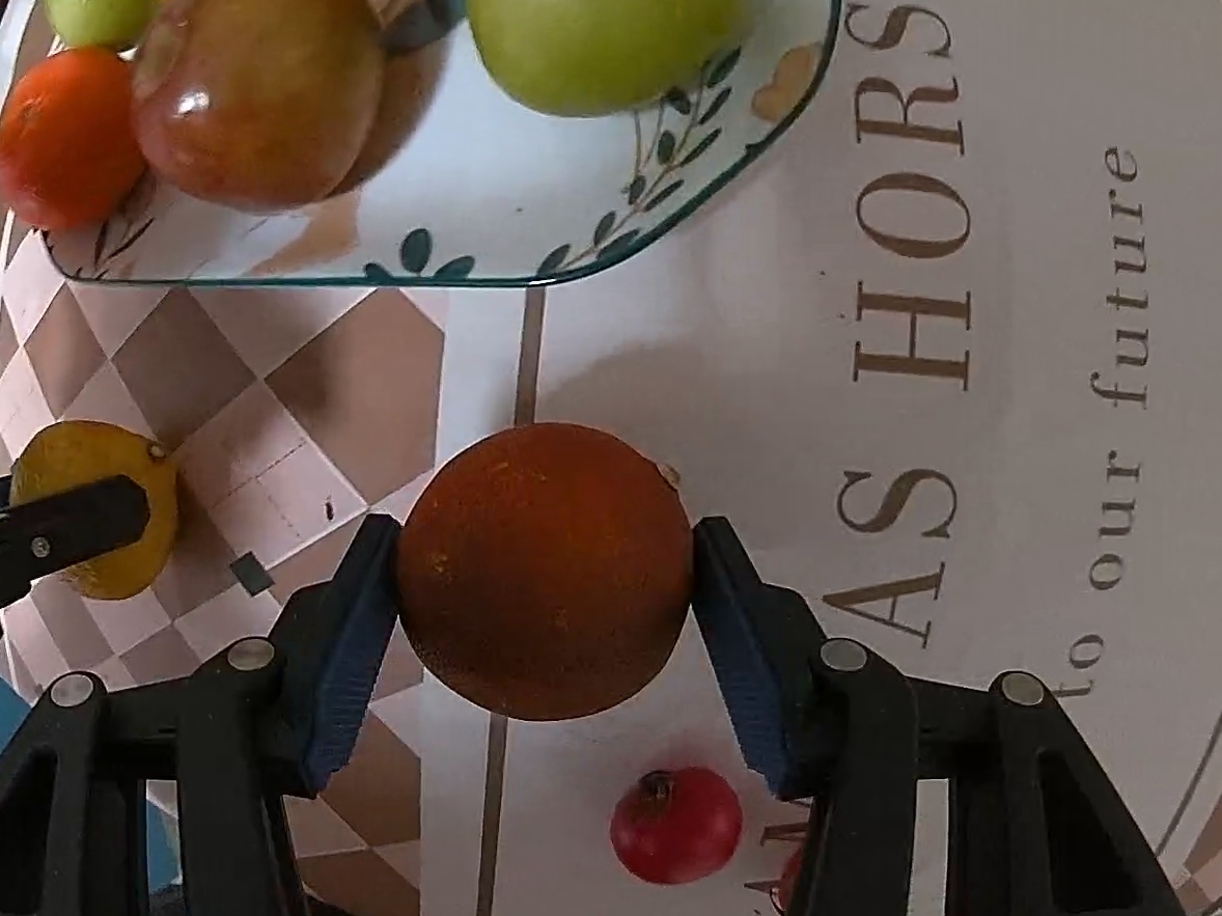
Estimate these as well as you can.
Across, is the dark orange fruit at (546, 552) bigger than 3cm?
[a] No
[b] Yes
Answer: [b]
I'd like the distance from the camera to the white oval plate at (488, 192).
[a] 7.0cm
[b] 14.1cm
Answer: [b]
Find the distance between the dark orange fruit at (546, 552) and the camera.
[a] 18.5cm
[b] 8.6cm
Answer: [b]
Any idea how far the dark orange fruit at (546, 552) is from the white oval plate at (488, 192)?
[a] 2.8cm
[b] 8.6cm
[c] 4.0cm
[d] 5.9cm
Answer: [b]
